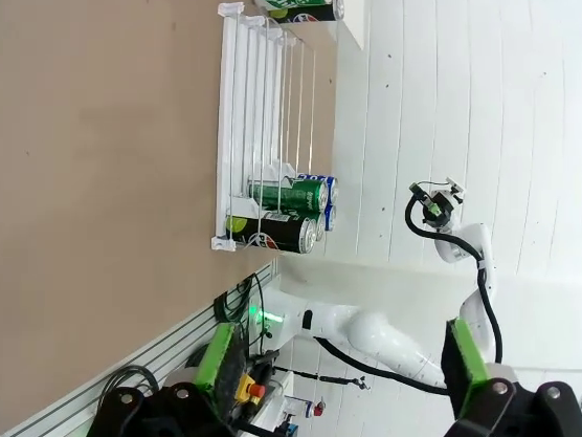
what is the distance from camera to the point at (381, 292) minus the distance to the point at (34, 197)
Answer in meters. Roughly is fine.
1.8 m
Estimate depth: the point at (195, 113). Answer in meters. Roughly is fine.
0.5 m
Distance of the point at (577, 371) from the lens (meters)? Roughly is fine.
1.7 m
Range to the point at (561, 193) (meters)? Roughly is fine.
1.7 m
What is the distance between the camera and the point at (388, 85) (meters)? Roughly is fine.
2.0 m
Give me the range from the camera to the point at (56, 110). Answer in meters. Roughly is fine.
0.3 m
